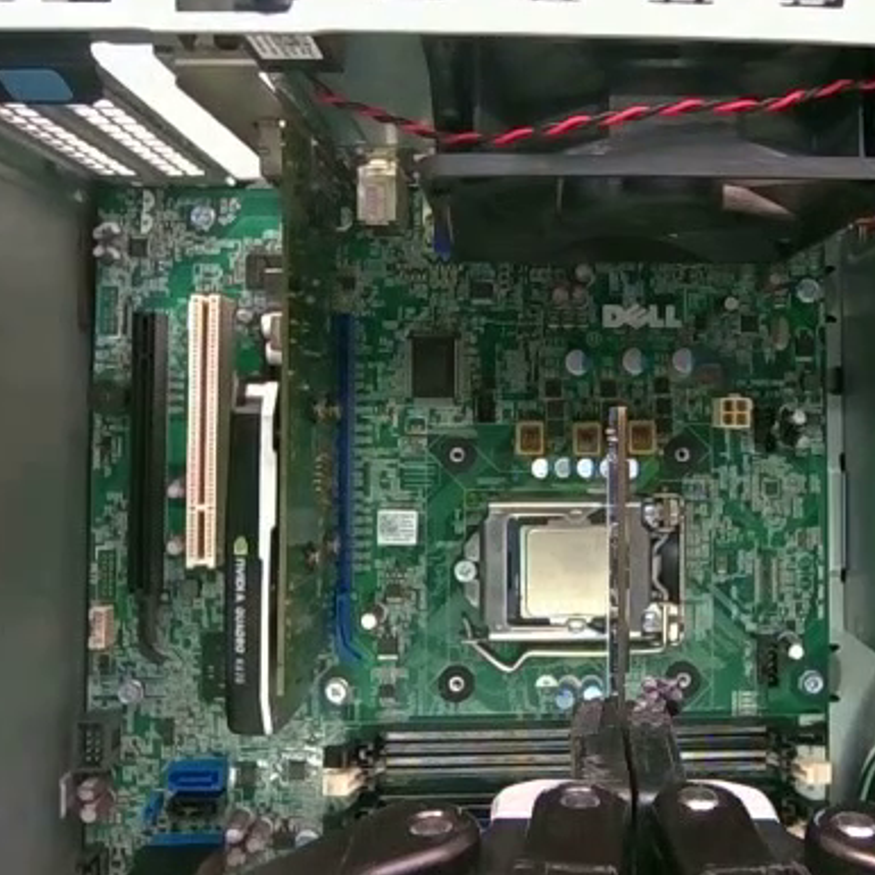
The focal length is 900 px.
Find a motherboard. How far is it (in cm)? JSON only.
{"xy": [353, 426], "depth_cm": 29.6}
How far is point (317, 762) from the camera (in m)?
0.29
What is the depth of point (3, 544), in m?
0.25
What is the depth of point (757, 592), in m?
0.30
